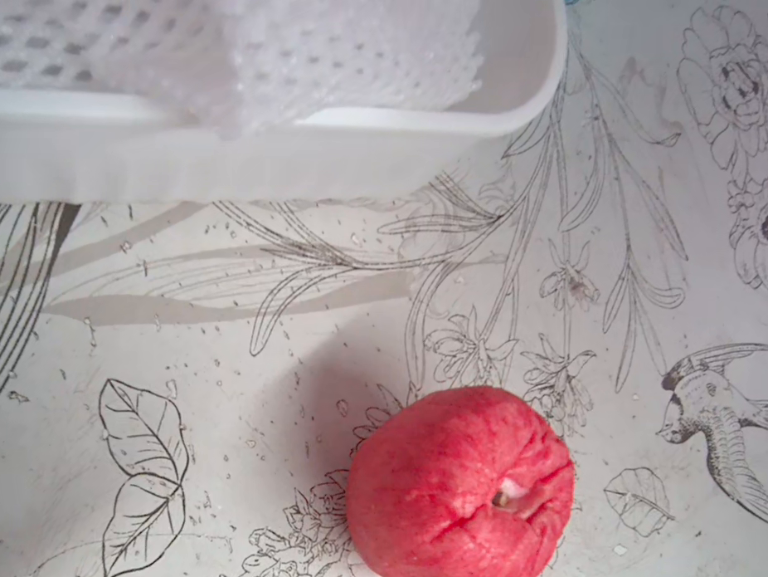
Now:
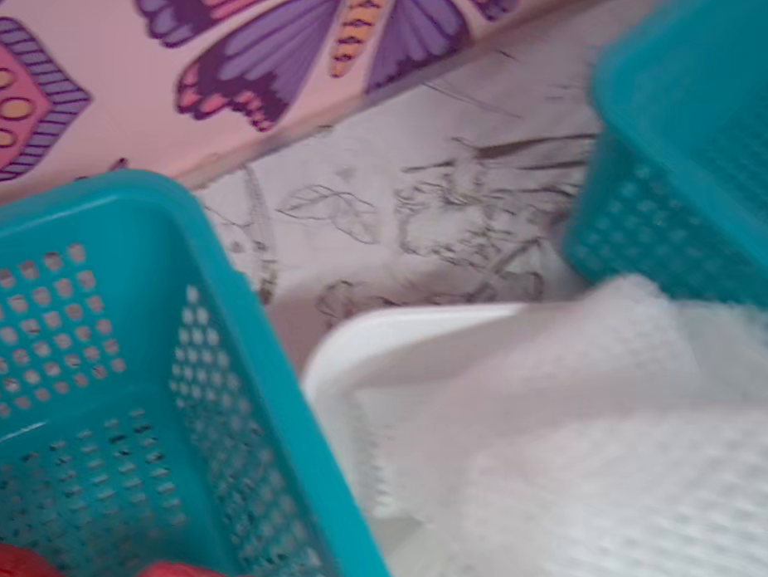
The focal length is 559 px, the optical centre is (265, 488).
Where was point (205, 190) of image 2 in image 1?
out of view
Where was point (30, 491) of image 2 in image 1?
out of view
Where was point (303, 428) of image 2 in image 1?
out of view
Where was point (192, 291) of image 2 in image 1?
out of view
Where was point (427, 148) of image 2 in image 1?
out of view
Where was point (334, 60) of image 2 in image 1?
out of view
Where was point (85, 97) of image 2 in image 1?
out of view
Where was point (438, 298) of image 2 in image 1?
out of view
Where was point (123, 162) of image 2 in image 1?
out of view
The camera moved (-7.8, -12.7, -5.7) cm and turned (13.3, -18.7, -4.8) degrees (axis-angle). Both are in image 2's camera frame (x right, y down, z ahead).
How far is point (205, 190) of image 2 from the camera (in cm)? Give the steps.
Match in image 1: out of view, so can't triangulate
Depth ≈ 35.9 cm
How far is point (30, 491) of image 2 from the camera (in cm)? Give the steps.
Match in image 1: out of view, so can't triangulate
Depth ≈ 29.3 cm
